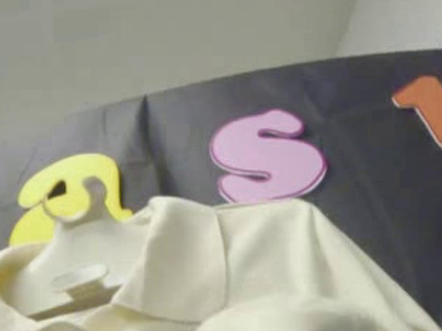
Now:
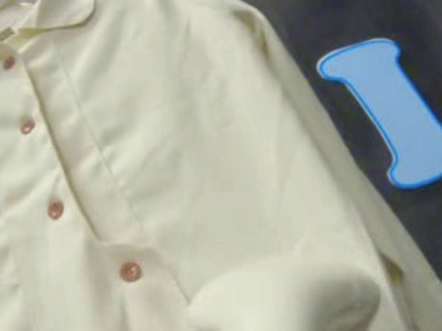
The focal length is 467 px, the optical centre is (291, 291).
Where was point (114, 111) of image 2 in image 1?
out of view
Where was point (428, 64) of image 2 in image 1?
out of view
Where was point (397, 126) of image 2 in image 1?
out of view
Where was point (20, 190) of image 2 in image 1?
out of view
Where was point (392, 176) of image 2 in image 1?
out of view
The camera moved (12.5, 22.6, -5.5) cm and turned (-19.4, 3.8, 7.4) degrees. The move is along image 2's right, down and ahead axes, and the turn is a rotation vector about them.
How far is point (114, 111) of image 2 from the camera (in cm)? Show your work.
Same point in image 1: out of view, so can't triangulate
Depth by eye ~ 33.0 cm
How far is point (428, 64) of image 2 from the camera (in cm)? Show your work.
Same point in image 1: out of view, so can't triangulate
Depth by eye ~ 71.9 cm
